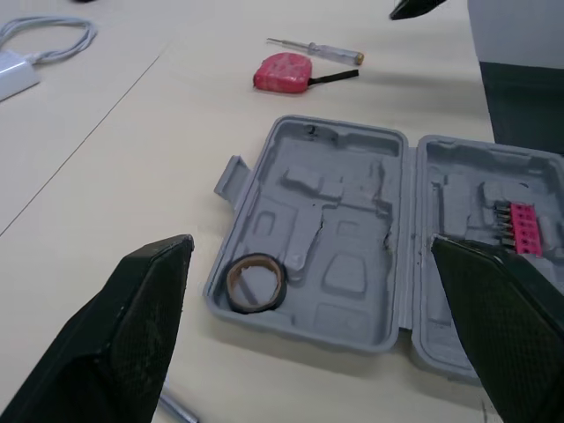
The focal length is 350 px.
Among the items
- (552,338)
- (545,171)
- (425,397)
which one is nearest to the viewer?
(552,338)

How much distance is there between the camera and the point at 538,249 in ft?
0.746

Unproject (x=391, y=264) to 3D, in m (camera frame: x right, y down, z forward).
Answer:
(0.072, 0.035, 0.228)

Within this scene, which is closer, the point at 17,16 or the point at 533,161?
the point at 533,161

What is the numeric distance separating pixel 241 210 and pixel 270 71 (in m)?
0.194

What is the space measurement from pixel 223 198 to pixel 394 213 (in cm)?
13.0

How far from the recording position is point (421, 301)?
205 millimetres

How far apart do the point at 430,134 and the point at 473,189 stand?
0.060 meters

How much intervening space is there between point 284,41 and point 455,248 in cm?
42.4

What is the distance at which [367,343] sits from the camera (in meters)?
0.197

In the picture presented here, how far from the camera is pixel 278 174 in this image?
0.285 meters

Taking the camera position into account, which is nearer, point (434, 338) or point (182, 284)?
point (182, 284)

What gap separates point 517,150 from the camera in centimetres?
28.0

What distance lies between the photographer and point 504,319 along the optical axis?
0.069 meters

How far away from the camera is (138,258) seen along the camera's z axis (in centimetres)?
7.5

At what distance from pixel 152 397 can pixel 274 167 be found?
23.4 cm

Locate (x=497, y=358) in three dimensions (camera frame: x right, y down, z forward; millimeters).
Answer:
(45, 31, 72)

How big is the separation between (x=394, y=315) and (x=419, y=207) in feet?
0.280

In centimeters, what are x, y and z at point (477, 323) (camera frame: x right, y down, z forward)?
(4.5, 2.6, 7.9)

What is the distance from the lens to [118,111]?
357 mm

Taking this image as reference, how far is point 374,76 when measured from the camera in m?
0.387

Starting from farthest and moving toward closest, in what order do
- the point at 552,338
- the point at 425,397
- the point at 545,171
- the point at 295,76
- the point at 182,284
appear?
the point at 295,76 → the point at 545,171 → the point at 425,397 → the point at 182,284 → the point at 552,338

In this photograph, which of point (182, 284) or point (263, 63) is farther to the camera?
point (263, 63)
